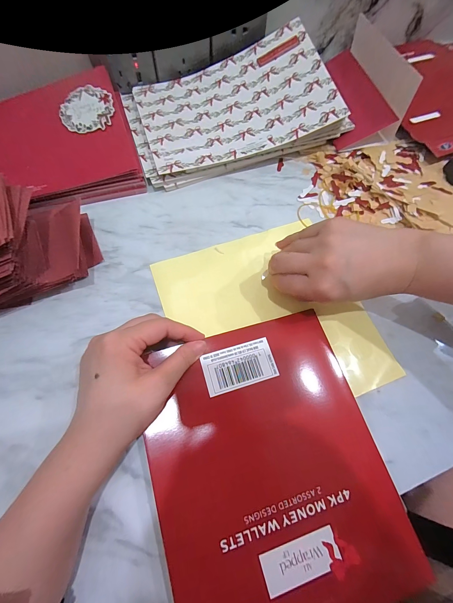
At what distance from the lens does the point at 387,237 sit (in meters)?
0.229

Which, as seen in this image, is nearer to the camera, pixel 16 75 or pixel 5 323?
pixel 5 323

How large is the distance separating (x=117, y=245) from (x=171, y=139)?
166 mm

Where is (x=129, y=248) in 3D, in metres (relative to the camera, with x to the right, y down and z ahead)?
(-0.117, -0.064, 0.316)

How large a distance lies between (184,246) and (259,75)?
28.2 cm

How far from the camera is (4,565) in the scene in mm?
158

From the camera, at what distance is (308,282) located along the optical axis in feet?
0.762

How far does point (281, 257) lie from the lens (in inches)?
9.79

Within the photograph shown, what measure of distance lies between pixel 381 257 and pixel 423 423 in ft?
0.565

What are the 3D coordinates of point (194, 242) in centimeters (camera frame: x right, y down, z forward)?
(-3.9, -7.3, 32.3)

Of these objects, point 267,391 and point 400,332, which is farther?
point 400,332

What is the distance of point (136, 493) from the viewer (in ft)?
0.736

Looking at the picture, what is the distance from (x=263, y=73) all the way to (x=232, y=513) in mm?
526

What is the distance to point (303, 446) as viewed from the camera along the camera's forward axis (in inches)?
9.22

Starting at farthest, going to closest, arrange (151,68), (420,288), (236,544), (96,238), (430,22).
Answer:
(430,22), (151,68), (96,238), (420,288), (236,544)

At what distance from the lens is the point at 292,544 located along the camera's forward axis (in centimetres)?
20.6

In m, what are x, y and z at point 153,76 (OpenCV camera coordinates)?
(-0.110, -0.340, 0.394)

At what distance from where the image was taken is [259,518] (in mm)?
211

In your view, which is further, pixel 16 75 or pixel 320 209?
pixel 16 75

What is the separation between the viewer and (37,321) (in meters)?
0.275

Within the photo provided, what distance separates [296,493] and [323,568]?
0.051 metres

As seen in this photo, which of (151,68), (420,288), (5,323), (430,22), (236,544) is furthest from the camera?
(430,22)

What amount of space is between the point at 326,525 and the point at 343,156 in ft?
1.454
